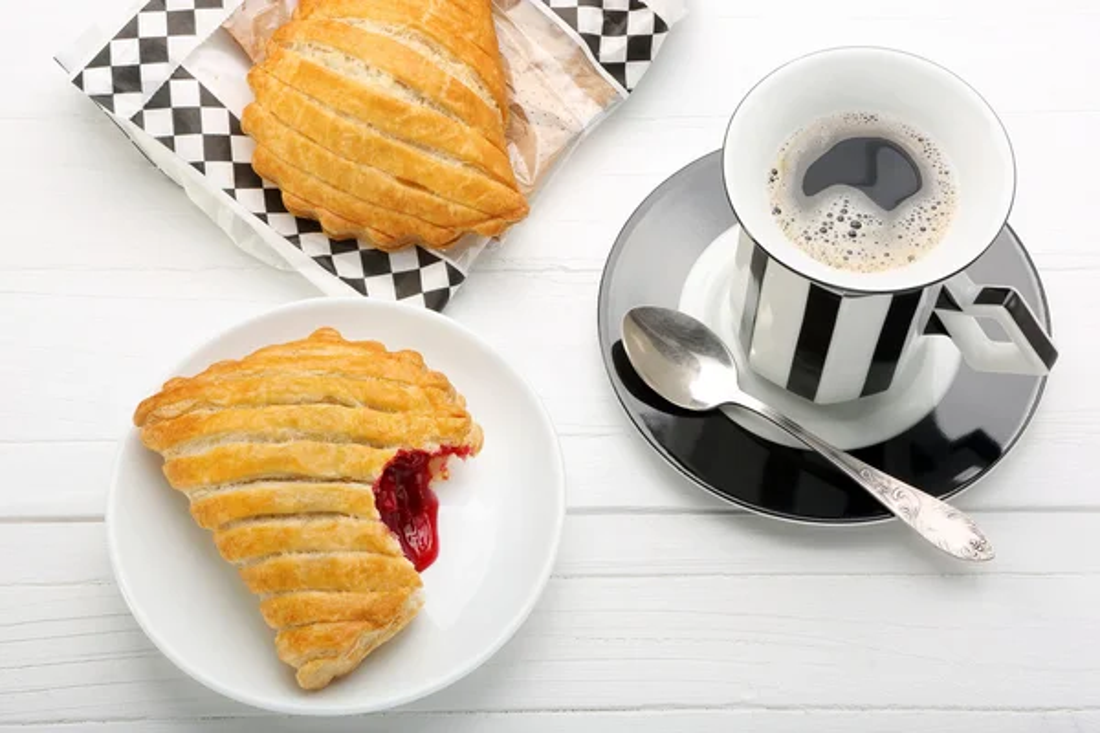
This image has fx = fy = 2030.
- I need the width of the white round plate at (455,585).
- approx. 6.1 in
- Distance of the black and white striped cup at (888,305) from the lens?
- approx. 25.9 in
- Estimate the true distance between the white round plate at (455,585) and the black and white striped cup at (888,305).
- approx. 7.1 in
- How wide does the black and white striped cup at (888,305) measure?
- approx. 3.5 in
